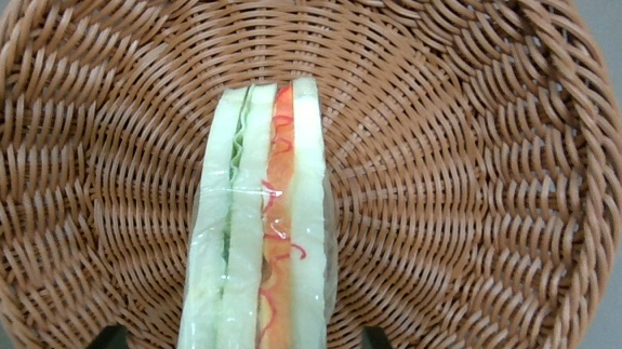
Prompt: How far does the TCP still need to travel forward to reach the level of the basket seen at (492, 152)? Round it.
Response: Approx. 6 cm.

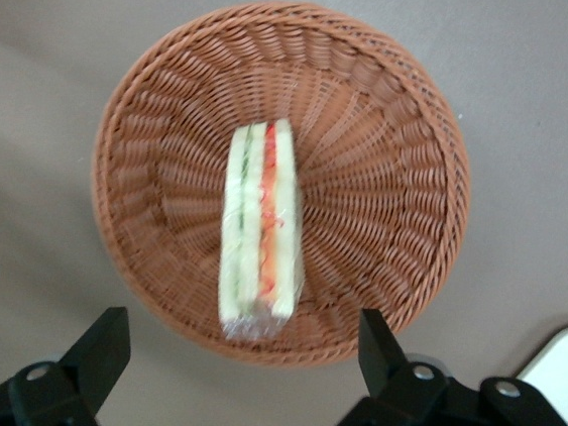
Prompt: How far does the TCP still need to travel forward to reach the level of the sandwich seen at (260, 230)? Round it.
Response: Approx. 11 cm.

